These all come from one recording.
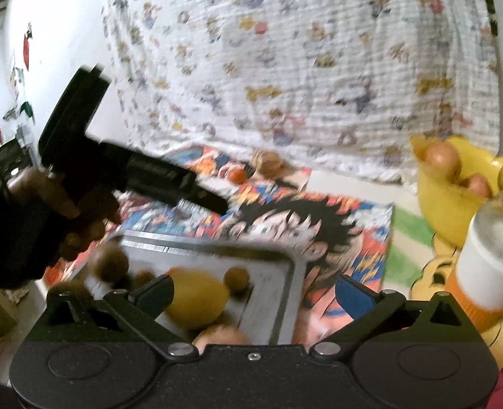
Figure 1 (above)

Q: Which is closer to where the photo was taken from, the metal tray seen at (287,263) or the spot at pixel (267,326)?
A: spot at pixel (267,326)
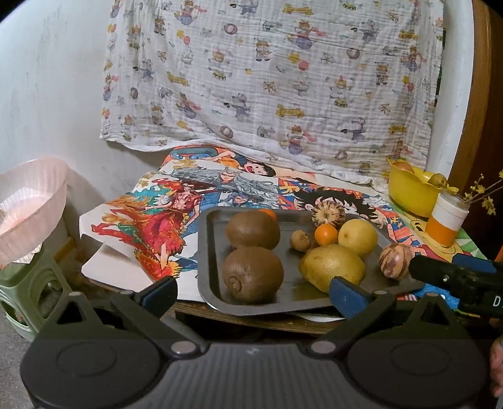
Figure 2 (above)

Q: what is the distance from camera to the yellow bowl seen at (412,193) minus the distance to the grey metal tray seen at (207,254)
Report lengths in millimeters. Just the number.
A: 220
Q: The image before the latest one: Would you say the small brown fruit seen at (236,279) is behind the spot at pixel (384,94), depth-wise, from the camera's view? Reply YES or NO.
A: NO.
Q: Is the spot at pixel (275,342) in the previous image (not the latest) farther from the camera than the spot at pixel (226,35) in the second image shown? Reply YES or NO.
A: NO.
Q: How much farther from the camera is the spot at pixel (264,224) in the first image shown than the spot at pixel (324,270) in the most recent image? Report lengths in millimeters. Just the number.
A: 127
